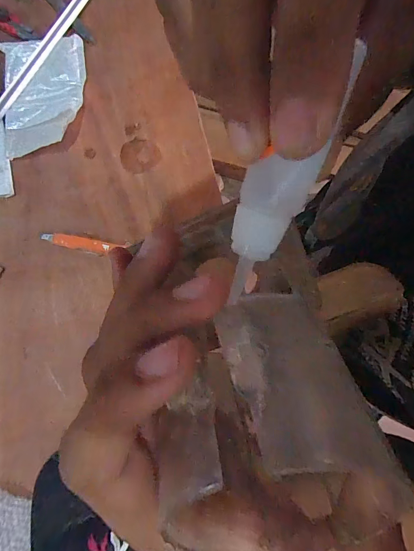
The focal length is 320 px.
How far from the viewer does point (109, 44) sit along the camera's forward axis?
0.427 meters

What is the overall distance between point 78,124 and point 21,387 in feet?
1.134

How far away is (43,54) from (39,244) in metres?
0.276

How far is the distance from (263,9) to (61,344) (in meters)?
0.406

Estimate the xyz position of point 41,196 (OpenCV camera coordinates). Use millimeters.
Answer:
(-226, -108, 405)

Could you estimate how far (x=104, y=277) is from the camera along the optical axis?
40.0cm

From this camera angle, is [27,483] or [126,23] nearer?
[27,483]

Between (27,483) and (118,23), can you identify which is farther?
(118,23)

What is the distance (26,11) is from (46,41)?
78 mm

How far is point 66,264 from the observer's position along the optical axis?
0.398m

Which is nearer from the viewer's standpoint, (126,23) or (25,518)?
(25,518)

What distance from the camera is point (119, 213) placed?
1.347ft

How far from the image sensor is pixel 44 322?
0.396m

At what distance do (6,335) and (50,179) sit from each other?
208mm

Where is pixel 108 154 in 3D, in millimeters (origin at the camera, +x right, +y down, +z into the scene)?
(-137, -168, 412)

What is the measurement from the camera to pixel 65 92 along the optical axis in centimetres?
40.5

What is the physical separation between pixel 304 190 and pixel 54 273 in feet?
1.250

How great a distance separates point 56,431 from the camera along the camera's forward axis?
383mm

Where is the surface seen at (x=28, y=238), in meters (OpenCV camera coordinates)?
(-0.235, -0.050, 0.397)

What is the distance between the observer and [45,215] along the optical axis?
40.3 cm

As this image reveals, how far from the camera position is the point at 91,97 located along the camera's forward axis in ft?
1.373
